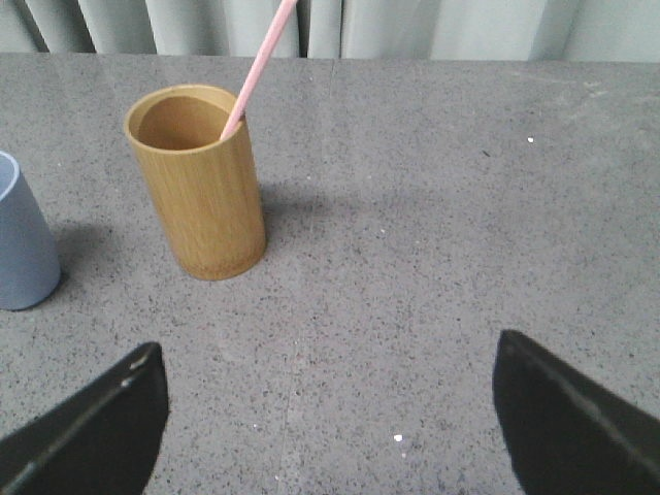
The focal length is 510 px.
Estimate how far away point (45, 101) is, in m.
0.593
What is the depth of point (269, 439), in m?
0.321
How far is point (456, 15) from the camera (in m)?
0.640
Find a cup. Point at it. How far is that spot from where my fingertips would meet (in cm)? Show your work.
Where the fingertips would meet: at (339, 374), depth ≈ 11.7 cm
Cup: at (200, 177), depth ≈ 32.7 cm
Forward = object depth - fingertip depth = 32.7 - 11.7 = 21.0 cm
Right of the fingertips ≈ -8.4 cm
Down from the fingertips ≈ -6.9 cm
Total distance = √(forward² + right² + down²) = √(21.0² + (-8.4)² + (-6.9)²) = 23.6 cm
